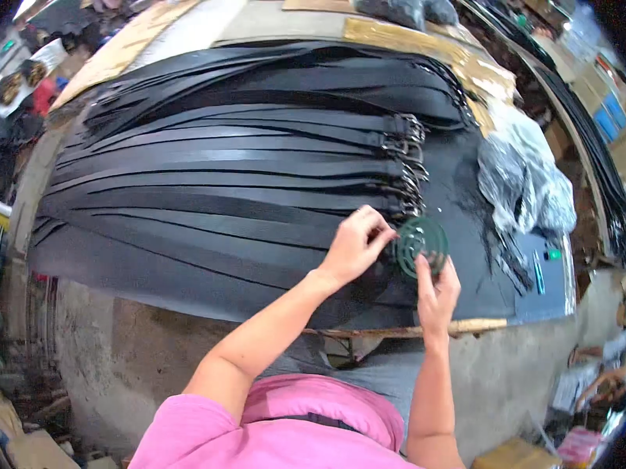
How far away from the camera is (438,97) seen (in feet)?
1.495

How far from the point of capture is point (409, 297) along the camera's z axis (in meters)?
0.355

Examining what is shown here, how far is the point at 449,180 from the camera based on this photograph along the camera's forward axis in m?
0.435

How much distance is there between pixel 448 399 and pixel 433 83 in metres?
0.662

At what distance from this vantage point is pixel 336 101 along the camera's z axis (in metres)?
0.439

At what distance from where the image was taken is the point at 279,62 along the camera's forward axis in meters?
0.440

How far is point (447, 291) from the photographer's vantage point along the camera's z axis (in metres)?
0.283

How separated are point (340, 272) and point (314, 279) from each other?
36mm

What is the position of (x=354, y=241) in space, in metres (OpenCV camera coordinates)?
(0.055, 0.009, 0.319)

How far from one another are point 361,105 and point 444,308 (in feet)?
1.332

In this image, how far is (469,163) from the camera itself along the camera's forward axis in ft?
1.480

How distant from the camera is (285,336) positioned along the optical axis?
1.058 feet

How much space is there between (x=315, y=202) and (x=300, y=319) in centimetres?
18.3

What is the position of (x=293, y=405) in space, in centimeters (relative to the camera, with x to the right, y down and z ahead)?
(-2.7, 25.5, 29.1)

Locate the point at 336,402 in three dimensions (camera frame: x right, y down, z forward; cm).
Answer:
(3.9, 25.5, 30.0)

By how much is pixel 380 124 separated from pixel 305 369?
49.9cm

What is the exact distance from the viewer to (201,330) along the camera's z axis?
0.949m
